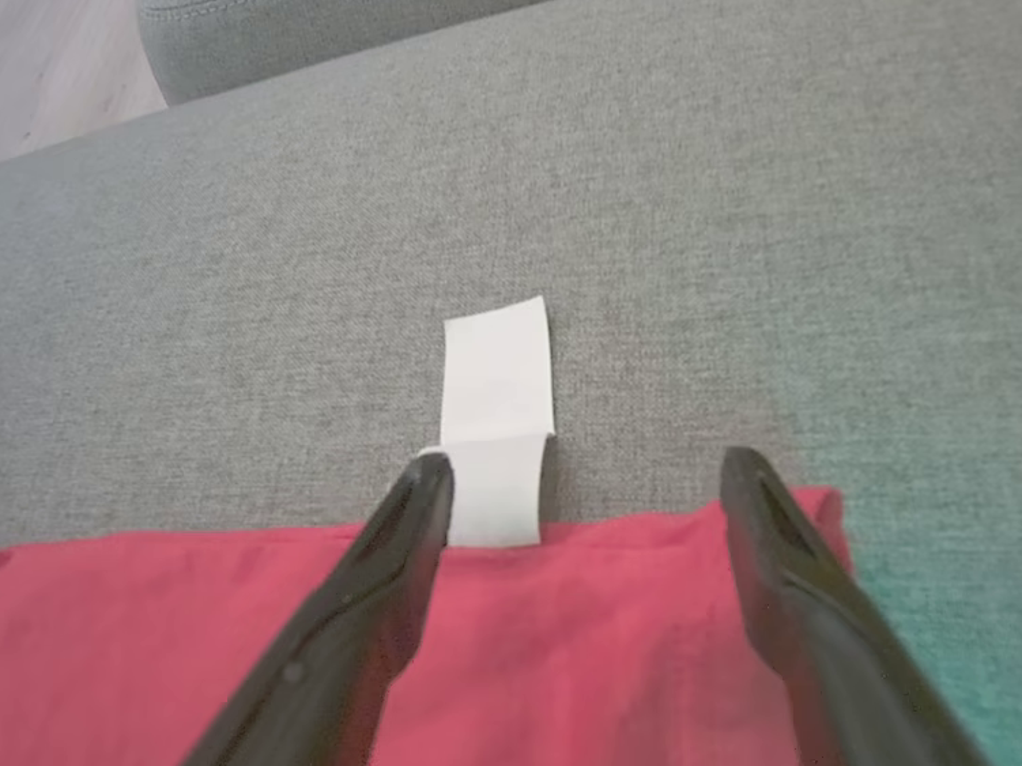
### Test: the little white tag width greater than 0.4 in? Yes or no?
Yes

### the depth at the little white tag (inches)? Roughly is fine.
About 6 in

